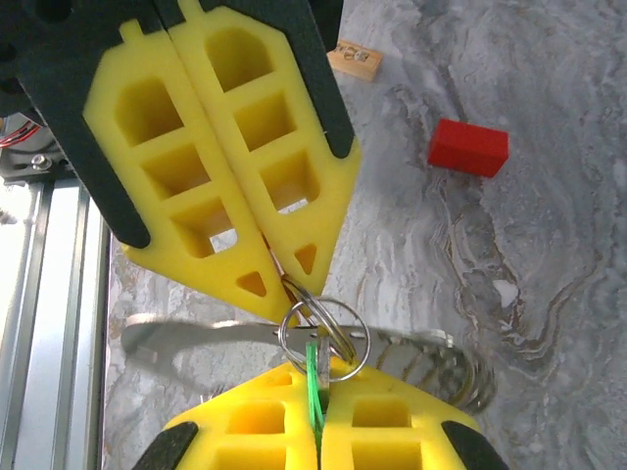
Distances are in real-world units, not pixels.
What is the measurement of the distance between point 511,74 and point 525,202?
162mm

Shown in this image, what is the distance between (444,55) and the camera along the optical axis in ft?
1.351

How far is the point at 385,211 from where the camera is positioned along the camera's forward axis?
31.8cm

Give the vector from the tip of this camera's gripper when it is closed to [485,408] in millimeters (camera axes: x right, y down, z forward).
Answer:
(110, 78, 155)

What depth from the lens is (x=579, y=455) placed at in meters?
0.243

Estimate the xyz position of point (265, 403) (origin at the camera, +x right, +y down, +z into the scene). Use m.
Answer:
(-0.009, 0.032, 0.072)

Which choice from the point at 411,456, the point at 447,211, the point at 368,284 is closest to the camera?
the point at 411,456

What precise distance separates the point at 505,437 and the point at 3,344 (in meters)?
0.338

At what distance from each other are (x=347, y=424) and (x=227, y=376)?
8.22 inches

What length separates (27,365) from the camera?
0.821ft

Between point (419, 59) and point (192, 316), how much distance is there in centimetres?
34.5

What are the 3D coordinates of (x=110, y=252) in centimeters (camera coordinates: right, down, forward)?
(-15.6, 1.3, 29.0)

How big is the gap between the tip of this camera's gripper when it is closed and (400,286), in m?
0.206

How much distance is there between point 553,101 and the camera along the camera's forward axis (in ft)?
1.276

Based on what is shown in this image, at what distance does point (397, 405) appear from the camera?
0.231 ft

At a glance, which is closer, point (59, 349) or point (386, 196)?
point (59, 349)

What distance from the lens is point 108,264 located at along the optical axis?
285mm

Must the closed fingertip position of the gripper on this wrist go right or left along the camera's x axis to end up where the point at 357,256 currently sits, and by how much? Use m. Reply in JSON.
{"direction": "right", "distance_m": 0.032}

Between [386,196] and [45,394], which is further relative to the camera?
[386,196]

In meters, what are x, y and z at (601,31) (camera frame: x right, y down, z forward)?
(0.337, -0.240, 0.447)

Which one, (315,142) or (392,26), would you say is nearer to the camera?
(315,142)

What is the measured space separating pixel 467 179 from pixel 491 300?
0.110 metres

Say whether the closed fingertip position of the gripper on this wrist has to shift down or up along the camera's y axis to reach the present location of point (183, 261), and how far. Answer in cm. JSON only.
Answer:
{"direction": "up", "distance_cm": 3.0}

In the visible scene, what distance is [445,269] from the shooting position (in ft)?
0.974

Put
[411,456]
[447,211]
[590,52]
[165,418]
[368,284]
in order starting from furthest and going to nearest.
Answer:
[590,52]
[447,211]
[368,284]
[165,418]
[411,456]

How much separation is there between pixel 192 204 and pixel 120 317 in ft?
0.760

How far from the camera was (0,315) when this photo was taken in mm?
263
